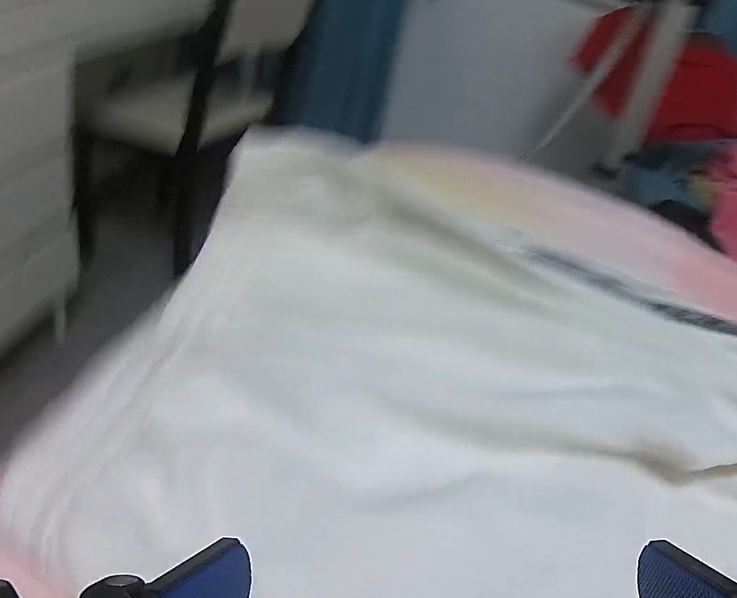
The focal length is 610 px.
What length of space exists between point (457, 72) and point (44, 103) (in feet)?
4.047

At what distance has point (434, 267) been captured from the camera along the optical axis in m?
0.448

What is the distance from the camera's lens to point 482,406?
33.4 centimetres

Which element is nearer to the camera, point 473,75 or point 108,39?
point 108,39

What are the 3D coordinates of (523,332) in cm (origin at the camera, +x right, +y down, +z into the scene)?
(10.6, 2.2, 40.8)

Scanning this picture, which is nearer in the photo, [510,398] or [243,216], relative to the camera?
[510,398]

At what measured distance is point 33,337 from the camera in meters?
1.284

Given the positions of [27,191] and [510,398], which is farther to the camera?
[27,191]

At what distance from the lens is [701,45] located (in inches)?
45.78

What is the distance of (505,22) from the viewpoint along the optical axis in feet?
5.471

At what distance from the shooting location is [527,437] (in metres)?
0.319

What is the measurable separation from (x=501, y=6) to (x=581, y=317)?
1.527 m

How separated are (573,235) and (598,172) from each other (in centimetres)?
76.1

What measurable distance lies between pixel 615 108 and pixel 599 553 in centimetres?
131.1

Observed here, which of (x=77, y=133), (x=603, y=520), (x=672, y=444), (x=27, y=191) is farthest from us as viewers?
(x=77, y=133)

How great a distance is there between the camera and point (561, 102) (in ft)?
5.553

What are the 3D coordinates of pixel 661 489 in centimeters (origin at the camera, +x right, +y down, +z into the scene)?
(16.9, 10.7, 30.8)

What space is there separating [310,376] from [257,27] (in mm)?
1142

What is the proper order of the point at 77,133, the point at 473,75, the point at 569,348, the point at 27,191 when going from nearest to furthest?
the point at 569,348 → the point at 27,191 → the point at 77,133 → the point at 473,75

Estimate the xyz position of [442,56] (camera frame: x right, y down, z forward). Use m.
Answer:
(0.209, -0.772, 1.790)

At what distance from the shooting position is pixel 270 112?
1.532 meters

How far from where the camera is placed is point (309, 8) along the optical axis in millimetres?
1381

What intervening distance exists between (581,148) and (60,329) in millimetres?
1491
